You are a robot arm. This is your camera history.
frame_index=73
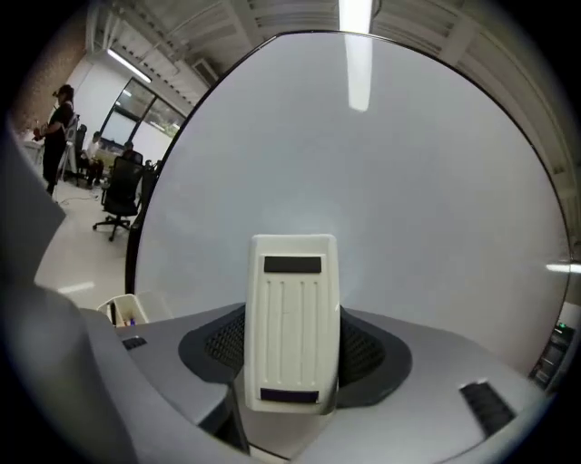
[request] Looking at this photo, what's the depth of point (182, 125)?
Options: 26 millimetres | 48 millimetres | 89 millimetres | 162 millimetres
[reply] 162 millimetres
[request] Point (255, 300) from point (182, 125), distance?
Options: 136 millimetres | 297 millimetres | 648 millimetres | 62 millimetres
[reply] 297 millimetres
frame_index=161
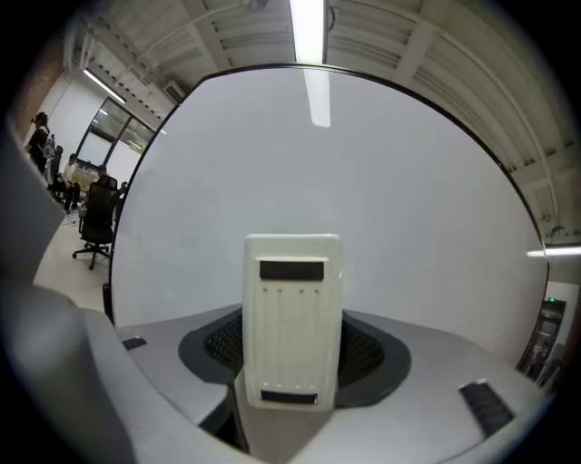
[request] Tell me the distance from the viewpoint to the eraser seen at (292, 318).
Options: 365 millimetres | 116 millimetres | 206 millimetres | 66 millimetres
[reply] 66 millimetres
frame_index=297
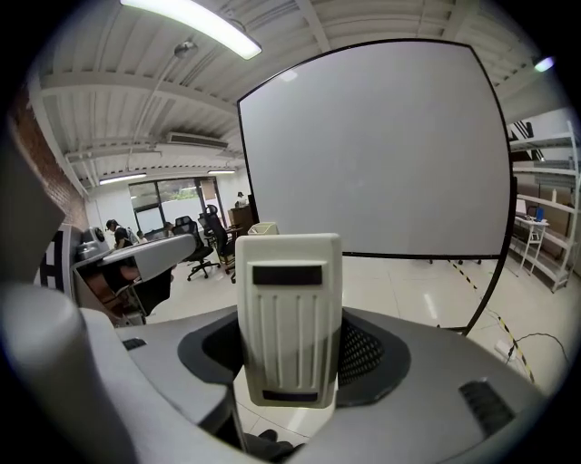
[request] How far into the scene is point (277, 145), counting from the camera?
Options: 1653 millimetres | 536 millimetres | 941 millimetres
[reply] 536 millimetres
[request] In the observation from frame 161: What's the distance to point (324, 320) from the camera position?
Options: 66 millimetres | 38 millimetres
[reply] 66 millimetres
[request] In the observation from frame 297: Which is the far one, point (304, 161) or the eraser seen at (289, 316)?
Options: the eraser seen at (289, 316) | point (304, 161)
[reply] point (304, 161)
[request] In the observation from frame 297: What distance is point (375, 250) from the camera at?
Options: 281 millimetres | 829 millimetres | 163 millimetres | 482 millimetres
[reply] 482 millimetres
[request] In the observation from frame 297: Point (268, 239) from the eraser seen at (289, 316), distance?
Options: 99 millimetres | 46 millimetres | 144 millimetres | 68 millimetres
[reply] 46 millimetres
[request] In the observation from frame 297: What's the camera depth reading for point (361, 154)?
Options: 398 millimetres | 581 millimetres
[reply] 398 millimetres
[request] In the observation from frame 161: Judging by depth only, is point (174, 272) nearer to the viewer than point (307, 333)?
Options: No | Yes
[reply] No
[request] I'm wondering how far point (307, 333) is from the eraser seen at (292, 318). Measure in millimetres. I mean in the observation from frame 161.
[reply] 12 millimetres
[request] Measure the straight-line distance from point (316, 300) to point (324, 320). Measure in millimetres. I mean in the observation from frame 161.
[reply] 13 millimetres
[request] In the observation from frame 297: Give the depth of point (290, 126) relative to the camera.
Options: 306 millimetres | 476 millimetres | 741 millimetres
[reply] 476 millimetres
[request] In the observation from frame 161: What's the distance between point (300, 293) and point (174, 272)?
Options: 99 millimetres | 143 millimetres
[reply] 143 millimetres
